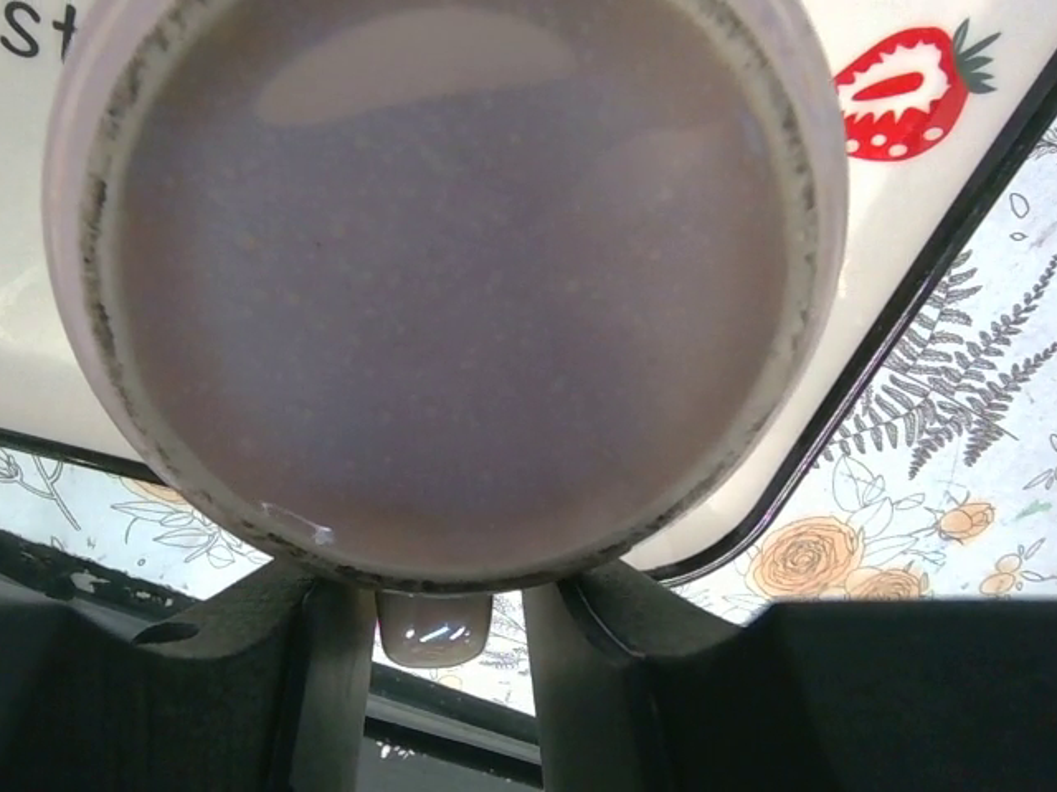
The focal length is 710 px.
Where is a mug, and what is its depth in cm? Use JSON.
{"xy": [443, 230], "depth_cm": 7.4}
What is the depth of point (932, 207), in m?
0.180
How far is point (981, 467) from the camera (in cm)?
23.5
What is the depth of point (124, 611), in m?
0.246
